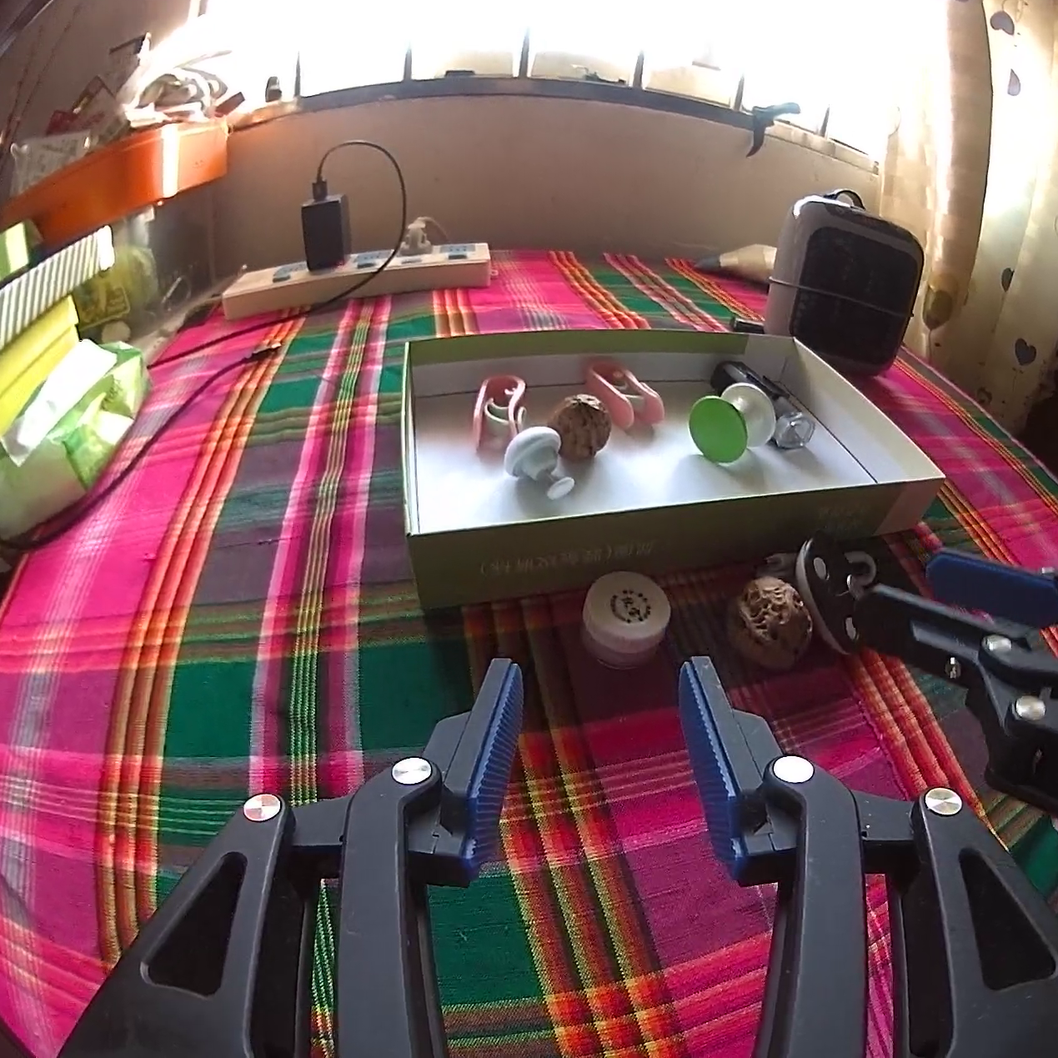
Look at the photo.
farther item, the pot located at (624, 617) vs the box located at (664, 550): the box
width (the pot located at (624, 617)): 2.6 cm
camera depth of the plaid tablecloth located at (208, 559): 16.9 cm
